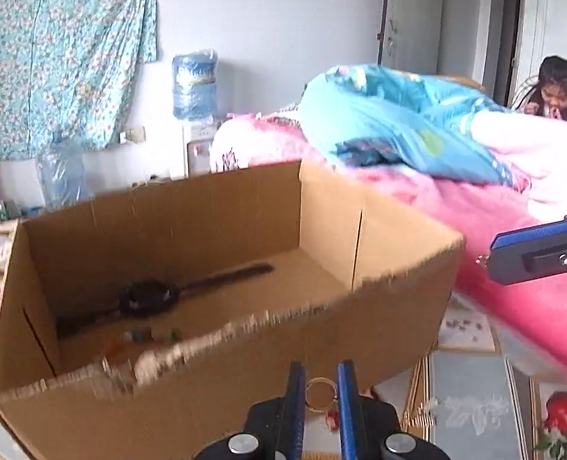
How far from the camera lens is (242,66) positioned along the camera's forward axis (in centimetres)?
218.4

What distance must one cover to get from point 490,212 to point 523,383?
31.2 cm

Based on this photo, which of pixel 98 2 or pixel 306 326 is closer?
pixel 306 326

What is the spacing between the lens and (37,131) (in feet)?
5.595

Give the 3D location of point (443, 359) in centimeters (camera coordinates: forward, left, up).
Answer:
(28.6, -13.7, -11.0)

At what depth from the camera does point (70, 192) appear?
70.39 inches

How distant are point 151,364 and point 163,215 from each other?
0.740 ft

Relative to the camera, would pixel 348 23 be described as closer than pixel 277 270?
No

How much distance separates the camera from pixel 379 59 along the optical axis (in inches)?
99.85

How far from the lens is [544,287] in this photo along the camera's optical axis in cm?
33.9

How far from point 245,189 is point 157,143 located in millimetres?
1963

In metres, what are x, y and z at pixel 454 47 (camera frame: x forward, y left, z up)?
(2.898, -1.497, 1.746)

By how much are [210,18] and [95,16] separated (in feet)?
2.256

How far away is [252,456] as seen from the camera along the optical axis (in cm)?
6.9

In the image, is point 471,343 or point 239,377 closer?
point 239,377

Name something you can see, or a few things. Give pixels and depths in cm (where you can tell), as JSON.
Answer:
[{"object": "thin gold ring", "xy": [320, 394]}, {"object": "fruit-patterned tablecloth", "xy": [472, 399], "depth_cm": 24.4}]

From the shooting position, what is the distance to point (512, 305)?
1.170ft

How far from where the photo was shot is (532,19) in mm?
2021
